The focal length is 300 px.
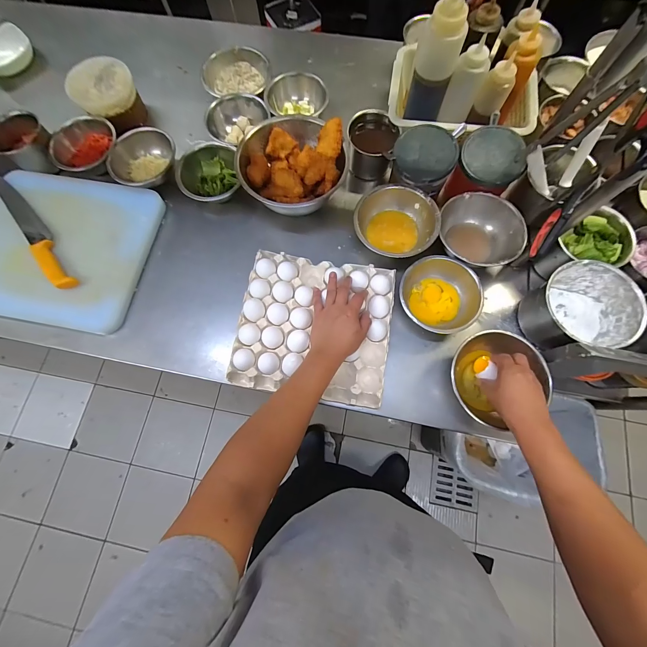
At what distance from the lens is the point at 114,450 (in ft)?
4.669

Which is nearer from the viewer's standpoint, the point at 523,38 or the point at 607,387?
the point at 523,38

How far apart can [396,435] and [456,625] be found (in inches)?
46.10

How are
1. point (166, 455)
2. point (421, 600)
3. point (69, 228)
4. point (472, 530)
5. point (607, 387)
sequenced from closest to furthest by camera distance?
point (421, 600) → point (69, 228) → point (607, 387) → point (472, 530) → point (166, 455)

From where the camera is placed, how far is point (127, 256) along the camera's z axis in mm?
638

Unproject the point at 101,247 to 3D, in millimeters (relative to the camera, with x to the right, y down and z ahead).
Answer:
(-454, -156, 611)

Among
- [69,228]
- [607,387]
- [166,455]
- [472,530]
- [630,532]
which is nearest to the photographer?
[630,532]

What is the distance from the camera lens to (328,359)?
48.7 centimetres

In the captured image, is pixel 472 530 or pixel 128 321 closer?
pixel 128 321

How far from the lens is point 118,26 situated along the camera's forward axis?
114.8cm

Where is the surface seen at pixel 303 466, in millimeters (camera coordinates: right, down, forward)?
(-64, 468, 977)

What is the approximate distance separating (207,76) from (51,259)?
596mm

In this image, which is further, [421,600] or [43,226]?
[43,226]

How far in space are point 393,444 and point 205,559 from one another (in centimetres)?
121.9

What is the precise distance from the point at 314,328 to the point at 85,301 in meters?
0.488

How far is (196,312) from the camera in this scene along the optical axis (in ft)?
2.114

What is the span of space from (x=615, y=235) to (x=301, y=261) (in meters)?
0.607

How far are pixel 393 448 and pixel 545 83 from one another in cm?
130.5

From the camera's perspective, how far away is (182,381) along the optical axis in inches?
57.25

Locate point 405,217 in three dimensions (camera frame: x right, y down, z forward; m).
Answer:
(0.185, -0.238, 0.673)

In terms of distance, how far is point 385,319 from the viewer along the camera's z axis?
58.3 centimetres

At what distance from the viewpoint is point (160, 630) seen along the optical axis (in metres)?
0.200

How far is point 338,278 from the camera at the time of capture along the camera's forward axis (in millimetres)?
596
